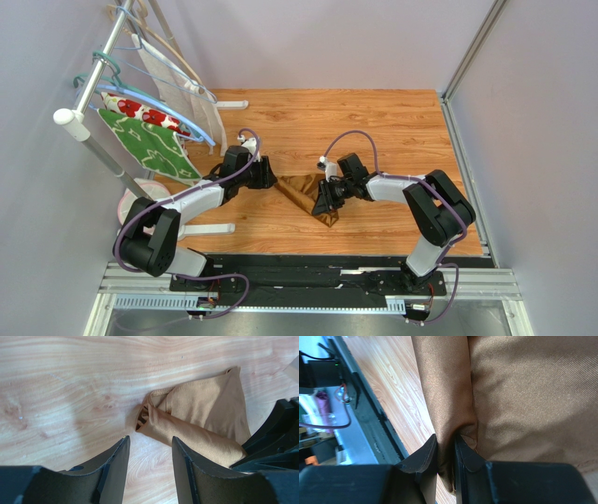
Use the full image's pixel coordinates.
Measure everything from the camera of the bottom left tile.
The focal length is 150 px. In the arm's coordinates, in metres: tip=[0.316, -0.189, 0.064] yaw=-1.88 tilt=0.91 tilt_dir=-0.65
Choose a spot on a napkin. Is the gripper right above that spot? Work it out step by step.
Napkin: at (207, 413)
Where the gripper would land: (134, 434)
Offset right in the image ≈ 0.123 m
Offset up in the image ≈ 0.030 m
Image right, in the arm's axes = (cos(yaw), sin(yaw)) = (cos(-1.88), sin(-1.88)) = (-0.304, -0.953)
Image up, in the arm's axes = (-sin(yaw), cos(yaw)) = (0.953, -0.304)
Move = offset right × image right + offset up × image up = 0.123 × (-0.304, -0.953) + 0.030 × (0.953, -0.304) = (-0.009, -0.126) m
New position = tip + move = (0.316, -0.189) + (-0.009, -0.126) = (0.307, -0.315) m
Length of the move = √((-0.009)² + (-0.126)²) = 0.126 m
Lined up (within 0.02 m)? 0.126 ≥ 0.02, so no
